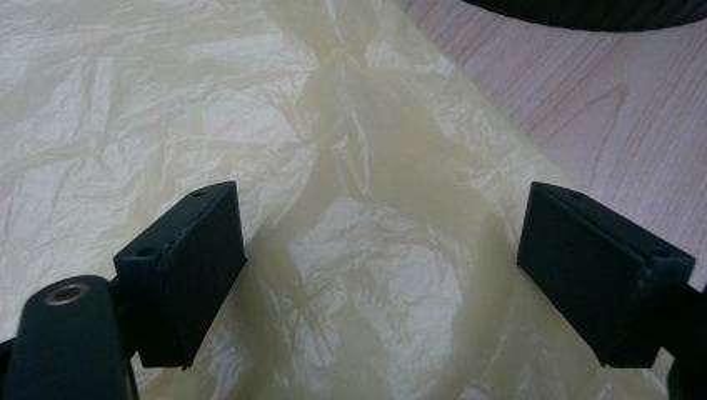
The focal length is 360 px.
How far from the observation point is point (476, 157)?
0.119 metres

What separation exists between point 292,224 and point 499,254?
6.1cm

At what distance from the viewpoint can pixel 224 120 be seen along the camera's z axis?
124 millimetres

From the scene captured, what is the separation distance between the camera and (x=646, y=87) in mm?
133

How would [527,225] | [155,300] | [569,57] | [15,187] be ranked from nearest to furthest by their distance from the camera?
[155,300], [527,225], [15,187], [569,57]

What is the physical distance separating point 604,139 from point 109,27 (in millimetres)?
189

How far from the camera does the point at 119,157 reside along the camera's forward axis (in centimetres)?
11.7

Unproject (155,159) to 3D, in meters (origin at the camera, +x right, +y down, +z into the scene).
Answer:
(-0.064, -0.013, 0.117)

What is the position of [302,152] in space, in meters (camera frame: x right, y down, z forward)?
(-0.017, -0.016, 0.119)

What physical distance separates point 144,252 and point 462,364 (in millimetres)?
78

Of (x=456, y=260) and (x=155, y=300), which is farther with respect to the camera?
(x=456, y=260)

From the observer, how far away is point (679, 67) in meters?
0.138

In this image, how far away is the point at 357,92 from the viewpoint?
0.428 ft

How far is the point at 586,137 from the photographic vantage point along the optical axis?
0.123 m

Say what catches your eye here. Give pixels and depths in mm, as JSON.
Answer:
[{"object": "yellow bag", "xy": [367, 167], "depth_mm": 117}]

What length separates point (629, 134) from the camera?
0.124 m

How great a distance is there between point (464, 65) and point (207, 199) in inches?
4.17

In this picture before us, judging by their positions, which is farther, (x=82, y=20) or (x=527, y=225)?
(x=82, y=20)
